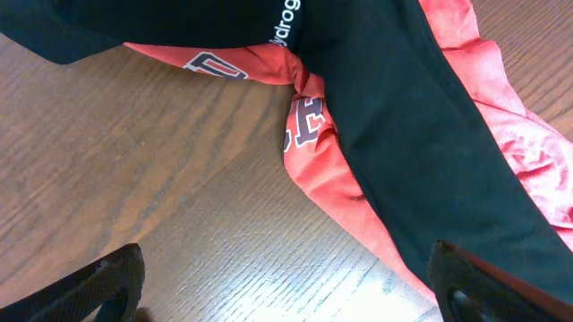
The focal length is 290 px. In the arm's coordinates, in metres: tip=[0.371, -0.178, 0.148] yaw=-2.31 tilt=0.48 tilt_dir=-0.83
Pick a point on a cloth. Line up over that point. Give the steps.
Cloth: pixel (535, 148)
Going straight down, the gripper lands at: (276, 209)
Error right in the image ≈ 0.224 m
Error up in the image ≈ 0.054 m
Image right, in the arm's axes = (cos(yaw), sin(yaw)) = (cos(-2.31), sin(-2.31)) = (-0.674, -0.739)
Image up, in the arm's axes = (-sin(yaw), cos(yaw)) = (0.739, -0.674)
Move = error right × image right + error up × image up = 0.224 × (-0.674, -0.739) + 0.054 × (0.739, -0.674) = (-0.111, -0.202) m
New position = tip + move = (0.371, -0.178) + (-0.111, -0.202) = (0.260, -0.380) m
Length of the move = √((-0.111)² + (-0.202)²) = 0.230 m
Already lined up (within 0.02 m)? 0.230 ≥ 0.02, so no
